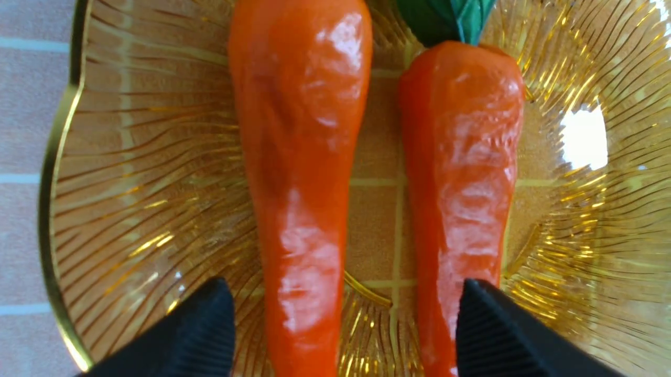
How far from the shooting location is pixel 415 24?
15.9cm

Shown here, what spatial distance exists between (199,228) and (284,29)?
2.89 inches

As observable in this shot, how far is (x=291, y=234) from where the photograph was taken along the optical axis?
0.139m

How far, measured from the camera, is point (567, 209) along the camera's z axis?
208 mm

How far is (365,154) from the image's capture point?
17.7 cm

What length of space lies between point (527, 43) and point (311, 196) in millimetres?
115

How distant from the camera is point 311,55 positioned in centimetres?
12.0

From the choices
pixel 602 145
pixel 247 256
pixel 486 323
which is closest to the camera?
pixel 486 323

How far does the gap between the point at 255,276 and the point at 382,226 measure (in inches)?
2.03

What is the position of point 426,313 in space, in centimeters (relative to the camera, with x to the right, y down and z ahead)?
(3.3, 4.4, 17.4)

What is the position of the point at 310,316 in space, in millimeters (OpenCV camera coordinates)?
(-8, 38, 149)

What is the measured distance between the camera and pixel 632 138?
0.206 meters

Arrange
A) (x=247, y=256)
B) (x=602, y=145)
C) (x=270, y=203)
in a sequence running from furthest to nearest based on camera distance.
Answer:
1. (x=602, y=145)
2. (x=247, y=256)
3. (x=270, y=203)

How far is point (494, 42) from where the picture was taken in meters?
0.185

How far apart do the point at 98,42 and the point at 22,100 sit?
0.096 ft

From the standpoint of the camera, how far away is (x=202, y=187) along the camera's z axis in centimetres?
15.7

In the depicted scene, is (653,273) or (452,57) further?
(653,273)

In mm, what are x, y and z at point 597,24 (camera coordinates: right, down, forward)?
(103, -67, 187)

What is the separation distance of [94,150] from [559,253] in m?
0.188

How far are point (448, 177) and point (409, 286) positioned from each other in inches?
2.19

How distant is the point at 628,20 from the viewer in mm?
189

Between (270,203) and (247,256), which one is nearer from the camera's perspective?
(270,203)
